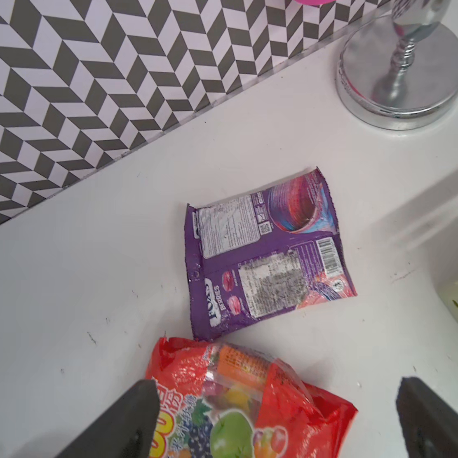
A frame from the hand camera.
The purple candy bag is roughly 162 mm across.
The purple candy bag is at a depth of 284 mm.
